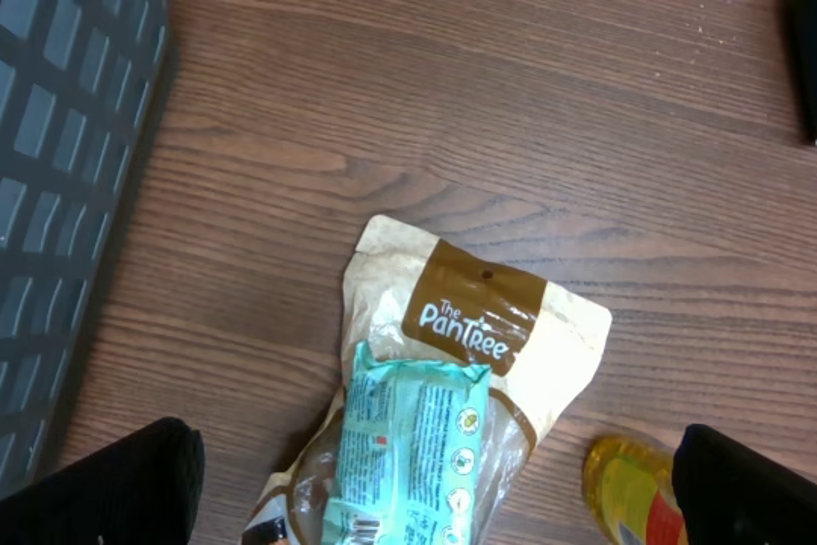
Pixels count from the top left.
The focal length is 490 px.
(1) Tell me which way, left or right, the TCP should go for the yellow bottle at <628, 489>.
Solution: right
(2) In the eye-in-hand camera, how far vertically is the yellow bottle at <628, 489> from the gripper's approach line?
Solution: 5.5 in down
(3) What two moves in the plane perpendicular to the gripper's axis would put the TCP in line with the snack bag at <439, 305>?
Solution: 0.2 in right, 2.5 in down
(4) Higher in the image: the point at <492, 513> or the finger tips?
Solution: the finger tips
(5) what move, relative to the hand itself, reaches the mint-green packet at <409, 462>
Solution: 0.4 in left, 4.6 in down, 4.2 in forward
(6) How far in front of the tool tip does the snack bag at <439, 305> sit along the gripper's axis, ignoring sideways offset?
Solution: 6.5 in
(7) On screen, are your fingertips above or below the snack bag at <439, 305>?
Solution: below
